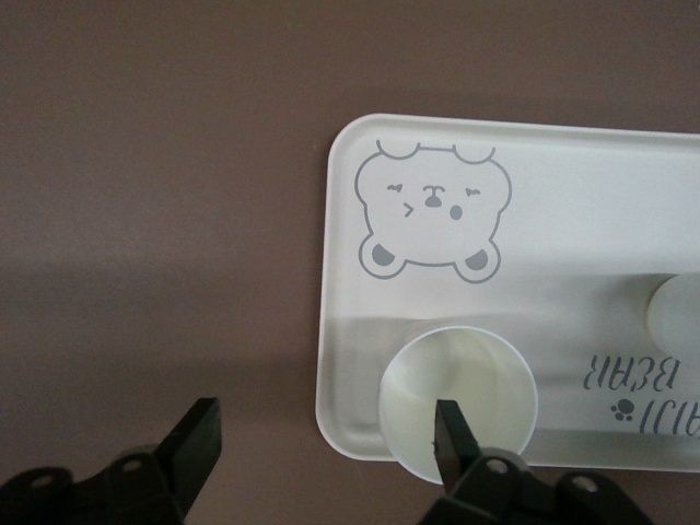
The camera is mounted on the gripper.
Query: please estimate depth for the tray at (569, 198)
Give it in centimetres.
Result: About 28.2 centimetres
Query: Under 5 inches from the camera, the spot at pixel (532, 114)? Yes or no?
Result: No
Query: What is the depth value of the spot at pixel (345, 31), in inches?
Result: About 10.9 inches
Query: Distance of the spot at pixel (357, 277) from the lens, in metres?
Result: About 0.279 metres
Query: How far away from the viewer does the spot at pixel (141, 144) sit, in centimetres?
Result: About 27.6 centimetres
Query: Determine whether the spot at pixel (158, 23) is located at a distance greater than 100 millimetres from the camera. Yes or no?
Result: Yes
